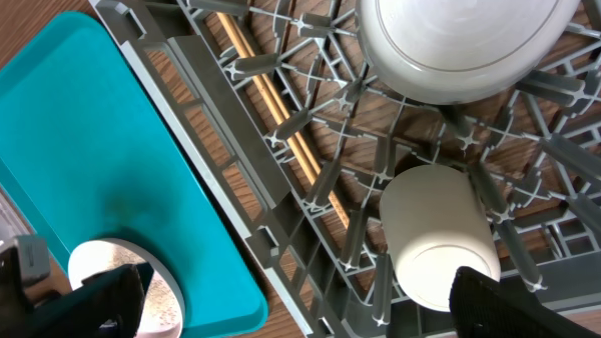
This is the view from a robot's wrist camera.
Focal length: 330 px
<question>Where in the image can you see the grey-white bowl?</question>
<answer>(467, 36)</answer>
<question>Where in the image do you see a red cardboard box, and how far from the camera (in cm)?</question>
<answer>I can't find the red cardboard box in this picture.</answer>
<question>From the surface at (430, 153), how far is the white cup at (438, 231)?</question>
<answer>10.5 centimeters.</answer>
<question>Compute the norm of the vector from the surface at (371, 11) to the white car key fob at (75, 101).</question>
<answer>The camera can't see the white car key fob from here.</answer>
